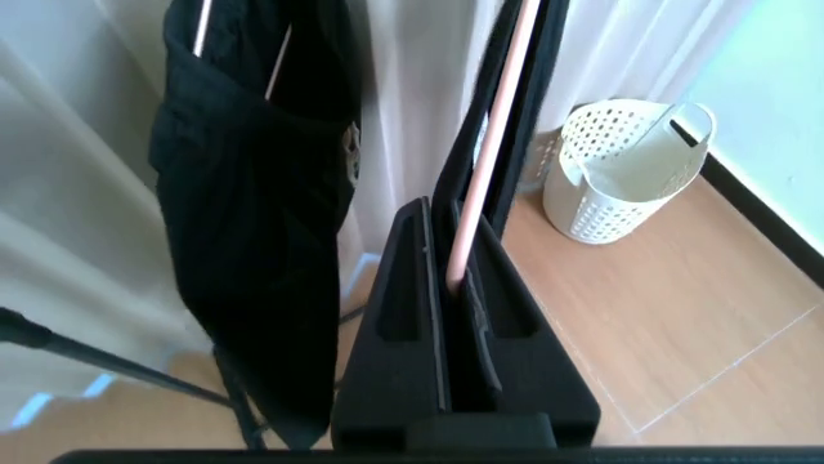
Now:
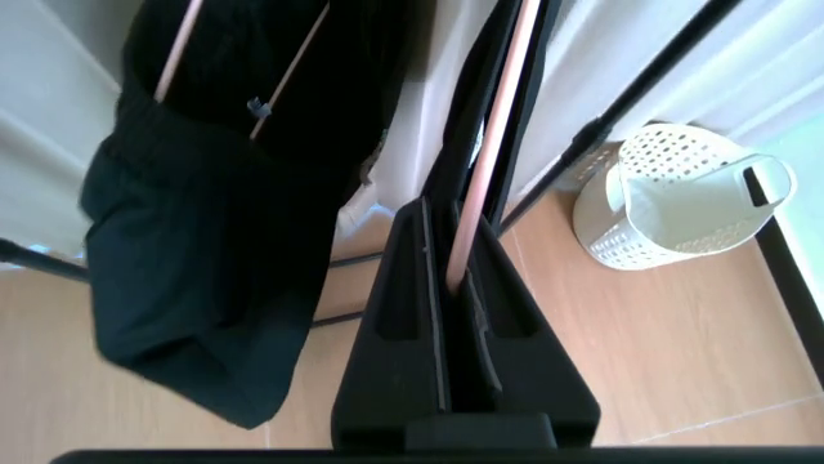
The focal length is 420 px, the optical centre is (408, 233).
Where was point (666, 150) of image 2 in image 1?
[601, 127]
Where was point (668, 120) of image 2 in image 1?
[591, 100]
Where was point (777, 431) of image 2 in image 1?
[803, 343]
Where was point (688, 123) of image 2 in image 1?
[610, 98]
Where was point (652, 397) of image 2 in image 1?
[680, 350]
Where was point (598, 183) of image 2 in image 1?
[555, 171]
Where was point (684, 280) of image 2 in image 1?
[663, 236]
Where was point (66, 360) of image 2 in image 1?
out of view
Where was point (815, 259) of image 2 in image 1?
[763, 181]
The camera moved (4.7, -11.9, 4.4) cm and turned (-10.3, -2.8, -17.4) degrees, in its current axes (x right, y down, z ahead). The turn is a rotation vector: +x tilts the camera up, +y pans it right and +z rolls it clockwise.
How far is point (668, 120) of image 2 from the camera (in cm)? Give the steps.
Same point in image 1: (591, 100)
Lens distortion: small
Without the rotation = (591, 100) rotated by (10.3, 2.8, 17.4) degrees = (675, 80)
Shift in y = 80 − 120 = -40 px
Pixels from centre = 80 − 233 = -153 px
Depth = (focal length × move down − pixels from centre × move ahead) / shift = (420 × (-11.9) − (-153) × 4.4) / (-40) = (-4998 − (-673.2)) / (-40) = -4324.8 / (-40) = 108.1 cm
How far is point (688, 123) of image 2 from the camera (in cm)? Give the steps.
Same point in image 1: (610, 98)
Lens distortion: small
Without the rotation = (610, 98) rotated by (10.3, 2.8, 17.4) degrees = (696, 84)
Shift in y = 84 − 123 = -39 px
Pixels from centre = 84 − 233 = -149 px
Depth = (focal length × move down − pixels from centre × move ahead) / shift = (420 × (-11.9) − (-149) × 4.4) / (-39) = (-4998 − (-655.6)) / (-39) = -4342.4 / (-39) = 111.3 cm
